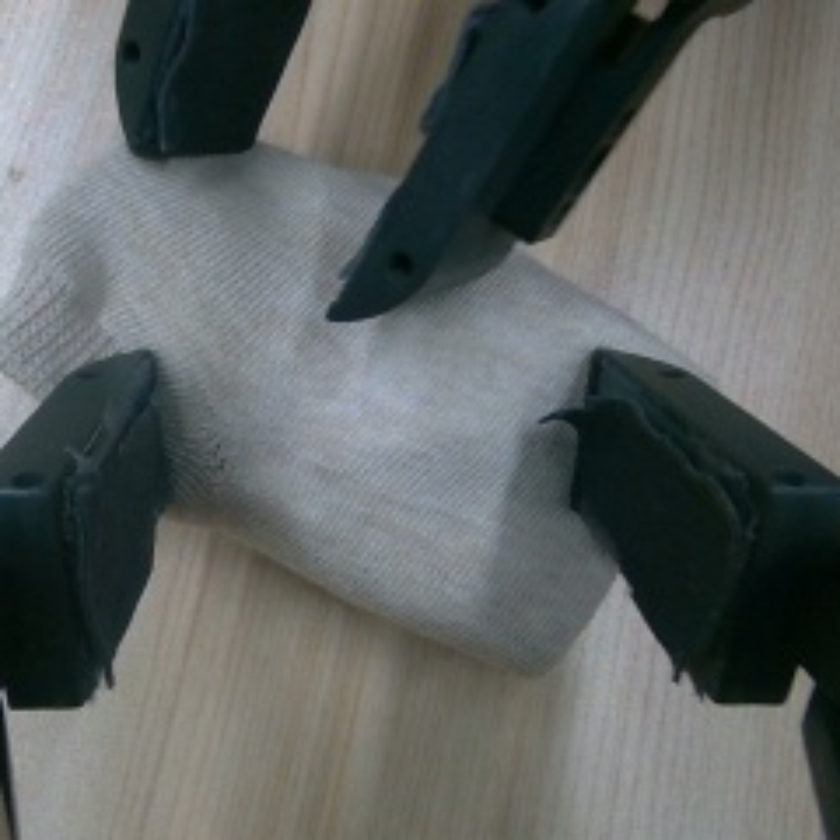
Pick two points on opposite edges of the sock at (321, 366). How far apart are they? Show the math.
Real span ≈ 7.1 cm
Endpoints: (38, 220), (569, 495)
Span in pixels = √((569 − 38)² + (495 − 220)²) = 598 px
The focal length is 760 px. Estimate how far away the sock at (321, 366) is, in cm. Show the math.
Depth = focal length × real span / span in pixels = 760 × 7.1 / 598 = 9.0 cm
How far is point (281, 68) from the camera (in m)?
0.101
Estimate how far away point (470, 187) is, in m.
0.079
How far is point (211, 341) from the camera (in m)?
0.090
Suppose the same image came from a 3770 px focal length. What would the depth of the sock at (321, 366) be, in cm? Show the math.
Depth = focal length × real span / span in pixels = 3770 × 7.1 / 598 = 44.8 cm
